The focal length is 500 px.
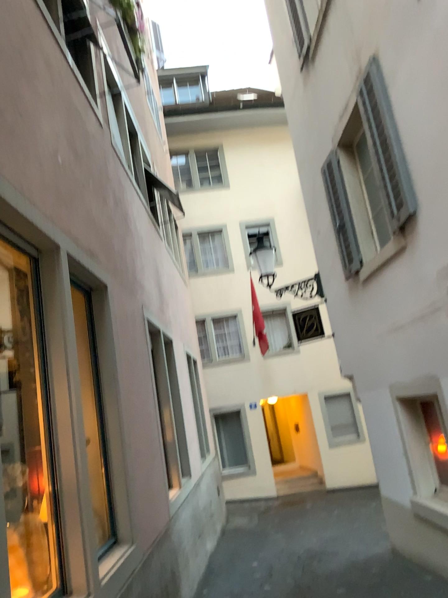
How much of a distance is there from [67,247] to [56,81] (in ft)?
4.48

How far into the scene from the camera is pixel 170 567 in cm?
446

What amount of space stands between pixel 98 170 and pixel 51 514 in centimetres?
299

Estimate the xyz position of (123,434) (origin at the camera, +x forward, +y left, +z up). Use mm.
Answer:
(3900, 778, -1111)

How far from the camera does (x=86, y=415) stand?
3877 mm

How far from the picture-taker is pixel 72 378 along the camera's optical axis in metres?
3.00

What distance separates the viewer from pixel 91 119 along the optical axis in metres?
4.78

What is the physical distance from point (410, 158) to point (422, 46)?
0.84 metres

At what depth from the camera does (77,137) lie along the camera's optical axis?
4027 millimetres

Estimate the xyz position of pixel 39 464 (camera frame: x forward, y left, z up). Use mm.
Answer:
(2922, 1077, -1011)

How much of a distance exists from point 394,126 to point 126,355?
303 cm

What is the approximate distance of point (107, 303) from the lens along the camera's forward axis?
4203 mm

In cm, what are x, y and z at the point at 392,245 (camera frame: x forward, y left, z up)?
(468, -159, 45)

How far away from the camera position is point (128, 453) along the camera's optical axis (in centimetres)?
391

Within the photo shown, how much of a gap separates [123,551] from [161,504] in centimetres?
133

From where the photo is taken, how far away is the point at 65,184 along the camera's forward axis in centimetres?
350

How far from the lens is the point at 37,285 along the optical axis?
10.1ft
